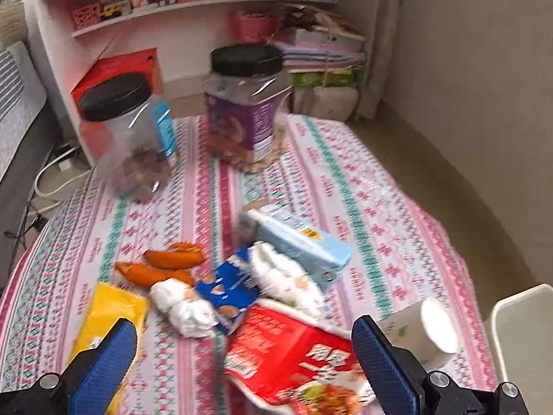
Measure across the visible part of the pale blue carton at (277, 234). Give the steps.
Real size ~ 11.8 cm
Edges: (241, 212), (341, 272)
Size in pixels = sqrt((341 - 241)**2 + (272 - 212)**2) = 117 px
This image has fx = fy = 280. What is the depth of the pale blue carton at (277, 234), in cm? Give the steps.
Depth = focal length * real size / size in pixels = 280 * 11.8 / 117 = 28.2 cm
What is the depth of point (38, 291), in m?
0.296
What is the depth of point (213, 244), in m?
0.330
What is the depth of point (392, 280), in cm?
28.6
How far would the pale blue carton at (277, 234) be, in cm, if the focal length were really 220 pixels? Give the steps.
Depth = focal length * real size / size in pixels = 220 * 11.8 / 117 = 22.2 cm
